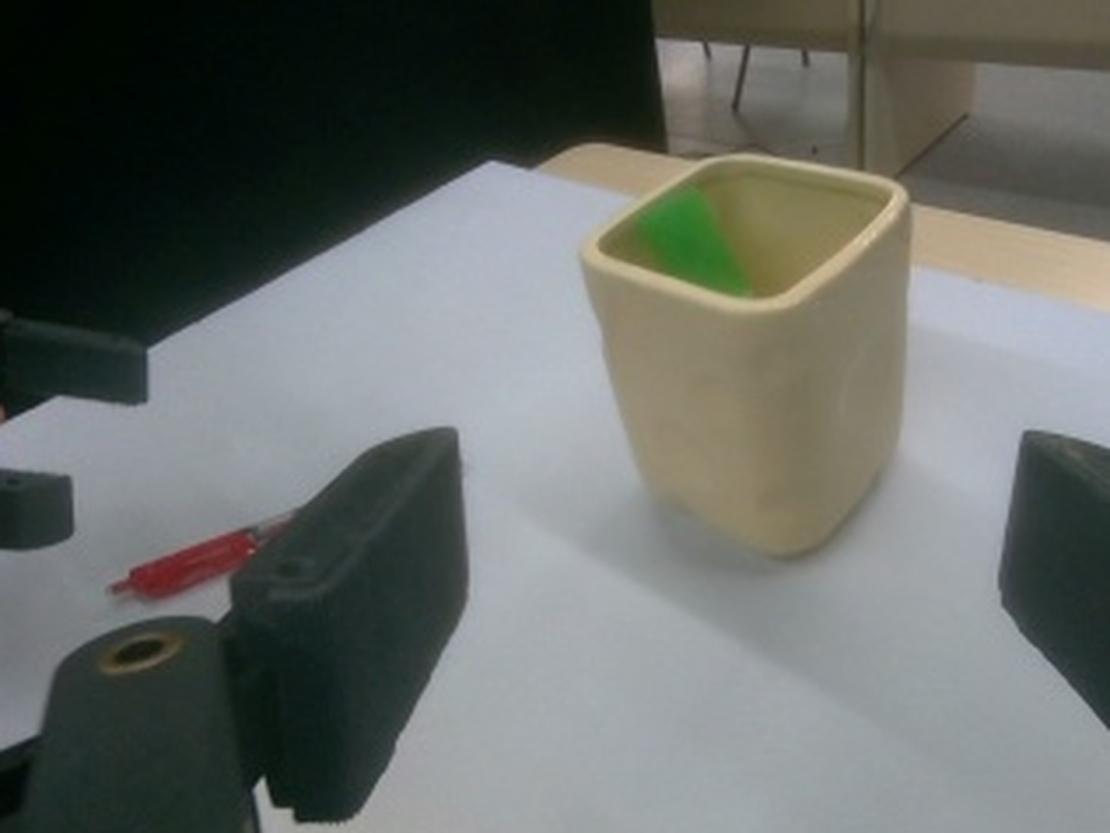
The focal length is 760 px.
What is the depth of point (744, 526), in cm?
26.4
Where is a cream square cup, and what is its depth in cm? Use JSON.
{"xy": [754, 379], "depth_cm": 21.2}
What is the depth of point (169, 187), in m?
0.815
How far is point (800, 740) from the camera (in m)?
0.223
